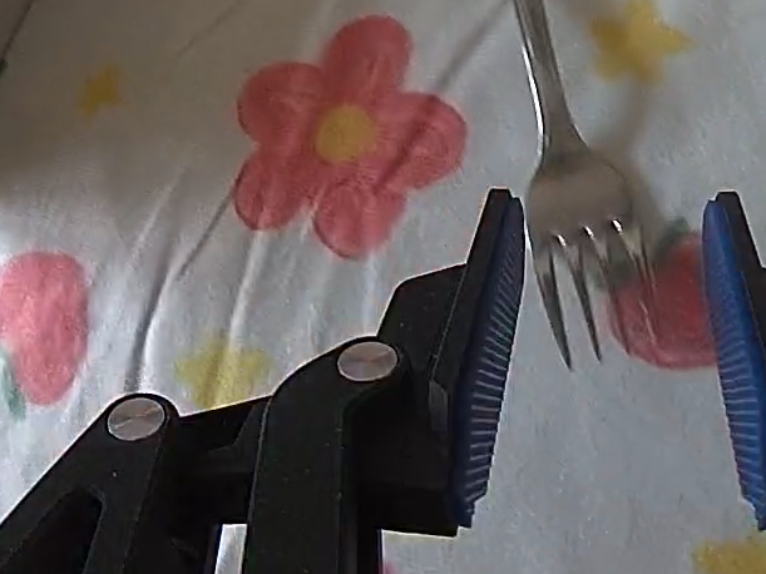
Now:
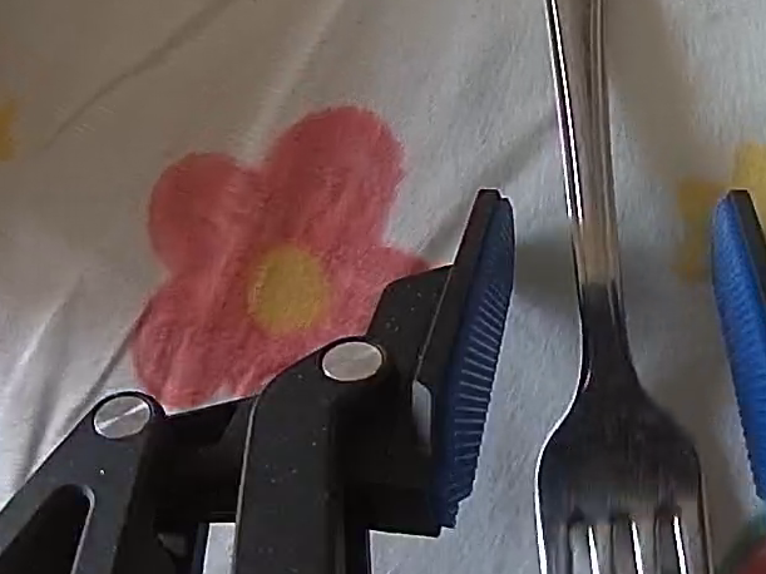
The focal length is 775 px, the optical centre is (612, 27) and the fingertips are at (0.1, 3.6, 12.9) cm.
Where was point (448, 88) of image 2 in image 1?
out of view
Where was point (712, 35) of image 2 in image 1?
out of view
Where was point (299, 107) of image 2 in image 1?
[337, 22]
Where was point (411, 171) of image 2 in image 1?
[418, 43]
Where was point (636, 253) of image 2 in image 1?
[569, 68]
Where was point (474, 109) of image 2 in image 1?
[455, 1]
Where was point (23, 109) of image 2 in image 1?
[124, 69]
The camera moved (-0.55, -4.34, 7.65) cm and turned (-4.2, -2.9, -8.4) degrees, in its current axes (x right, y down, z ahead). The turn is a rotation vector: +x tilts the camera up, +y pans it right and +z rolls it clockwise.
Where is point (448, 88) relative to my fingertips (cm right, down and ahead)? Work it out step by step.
In image 1: out of view, so can't triangulate
Depth by eye ≈ 14.2 cm
Right of the camera = (x - centre x) · depth / focal length = (448 - 612) · 14.2 / 775 = -3.0 cm
Down from the camera = (y - centre y) · depth / focal length = (88 - 27) · 14.2 / 775 = 1.1 cm
Offset = (right, down, depth) - fingertips = (-3.0, 1.1, 14.2) - (0.1, 3.6, 12.9) = (-3.1, -2.5, 1.3) cm
Would closing now pinch that exact spot? no
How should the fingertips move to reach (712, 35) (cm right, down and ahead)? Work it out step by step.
In image 1: out of view, so can't triangulate
Depth by eye ≈ 14.5 cm
Right of the camera = (x - centre x) · depth / focal length = (712 - 612) · 14.5 / 775 = 1.9 cm
Down from the camera = (y - centre y) · depth / focal length = (35 - 27) · 14.5 / 775 = 0.1 cm
Offset = (right, down, depth) - fingertips = (1.9, 0.1, 14.5) - (0.1, 3.6, 12.9) = (1.8, -3.5, 1.6) cm
Would closing now pinch that exact spot? no
